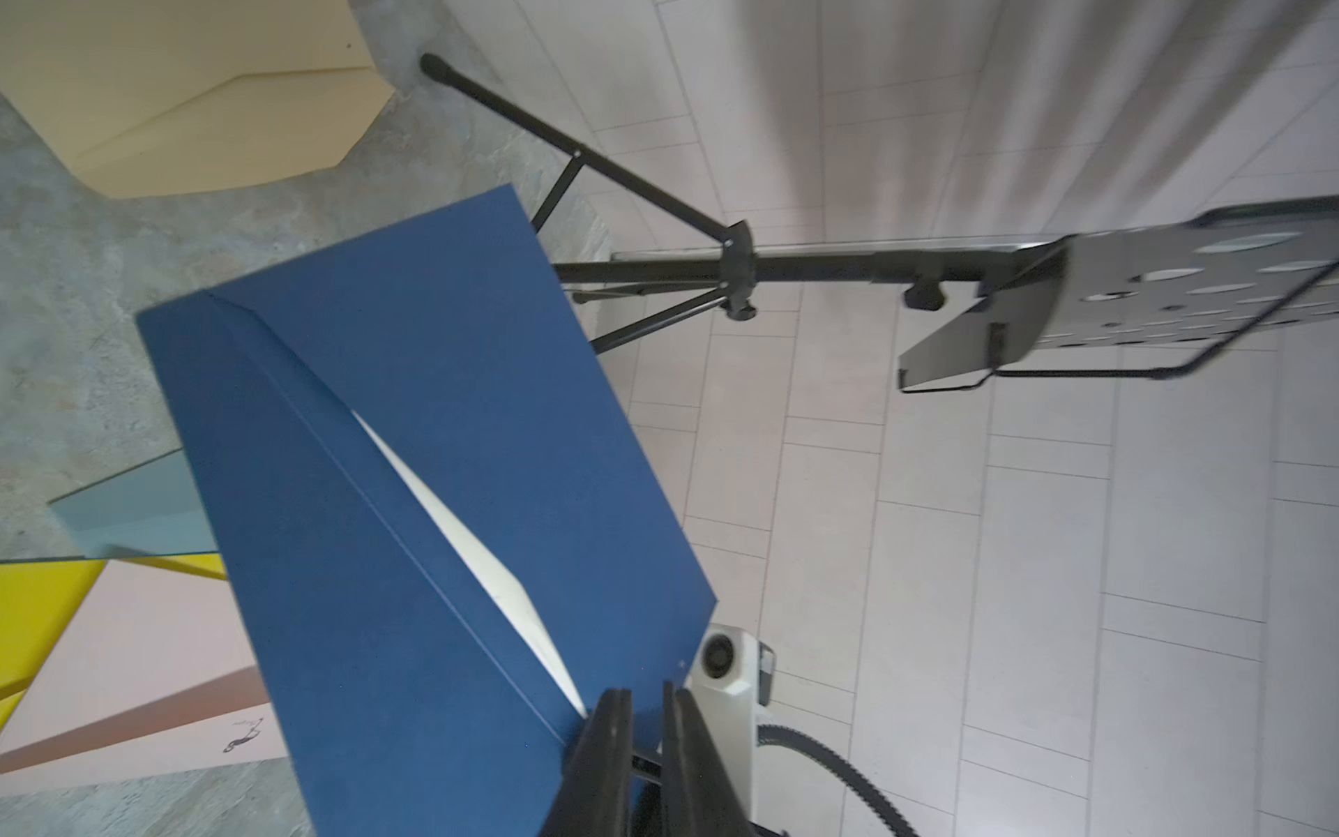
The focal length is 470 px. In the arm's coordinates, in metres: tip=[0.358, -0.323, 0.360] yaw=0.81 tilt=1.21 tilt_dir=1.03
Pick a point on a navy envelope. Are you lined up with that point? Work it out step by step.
Navy envelope: at (415, 326)
Spot straight below the gripper: (361, 613)
Gap right in the image ≈ 0.040 m
Gap up in the image ≈ 0.067 m
Image right, in the arm's axes = (cos(yaw), sin(yaw)) = (cos(0.81), sin(0.81)) = (0.689, 0.724)
Image up, in the arm's axes = (-sin(yaw), cos(yaw)) = (-0.724, 0.689)
Move = gap right * image right + gap up * image up = 0.040 * (0.689, 0.724) + 0.067 * (-0.724, 0.689) = (-0.021, 0.075) m
New position = tip + move = (0.358, -0.323) + (-0.021, 0.075) = (0.337, -0.248) m
Length of the move = sqrt((-0.021)^2 + 0.075^2) = 0.078 m
Lined up (within 0.02 m)? 0.078 >= 0.02, so no
